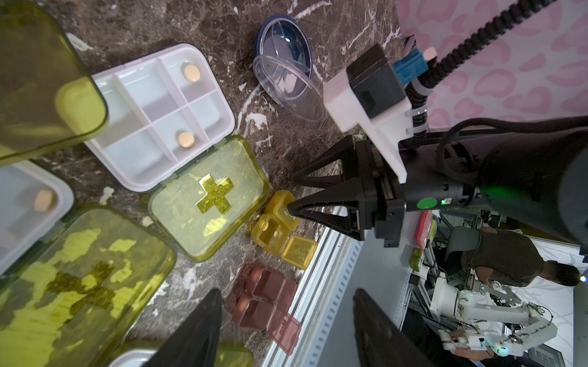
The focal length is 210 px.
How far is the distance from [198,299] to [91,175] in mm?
127

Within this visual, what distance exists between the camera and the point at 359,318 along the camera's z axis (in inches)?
3.58

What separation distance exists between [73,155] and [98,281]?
0.078 metres

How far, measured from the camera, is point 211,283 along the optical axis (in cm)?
19.5

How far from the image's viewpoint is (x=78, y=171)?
126 mm

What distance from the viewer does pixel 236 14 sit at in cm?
18.6

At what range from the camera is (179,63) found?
0.485 feet

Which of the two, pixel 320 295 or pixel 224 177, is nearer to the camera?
pixel 224 177

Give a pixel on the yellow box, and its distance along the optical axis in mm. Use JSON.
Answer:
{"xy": [274, 223], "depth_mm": 219}

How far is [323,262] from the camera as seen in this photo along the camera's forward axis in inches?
12.75

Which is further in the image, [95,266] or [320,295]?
[320,295]

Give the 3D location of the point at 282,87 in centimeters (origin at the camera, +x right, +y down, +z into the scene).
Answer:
(-0.5, -9.2, 21.4)

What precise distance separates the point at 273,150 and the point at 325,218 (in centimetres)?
9.0

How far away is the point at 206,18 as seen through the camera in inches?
6.65

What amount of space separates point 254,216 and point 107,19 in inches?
6.99

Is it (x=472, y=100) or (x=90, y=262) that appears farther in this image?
(x=472, y=100)

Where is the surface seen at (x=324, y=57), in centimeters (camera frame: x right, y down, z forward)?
(5.1, -15.8, 27.6)

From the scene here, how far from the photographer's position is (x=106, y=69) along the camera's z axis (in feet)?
0.431

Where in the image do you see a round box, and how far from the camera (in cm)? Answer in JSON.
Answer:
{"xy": [283, 47], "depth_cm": 22.1}
